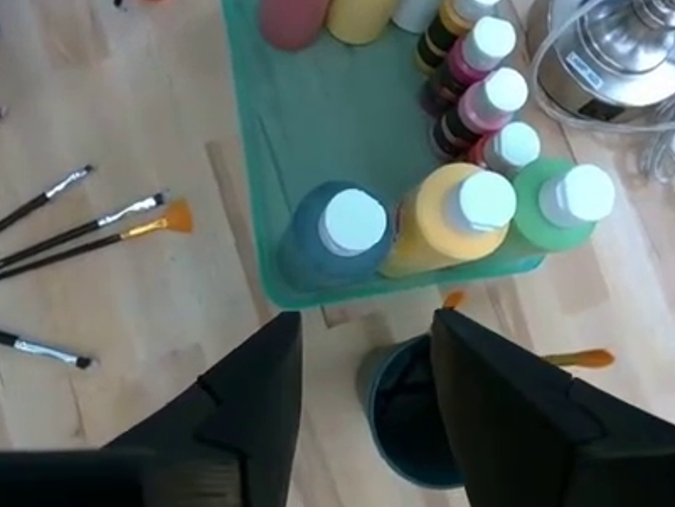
Check whether the paintbrush at 174,221 sits less than 0.61 meters away from the jaw tips.
yes

lateral offset of the green tray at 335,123 from the gripper fingers?
0.005 meters to the left

How far forward until the jaws are level with the green tray?
0.321 meters

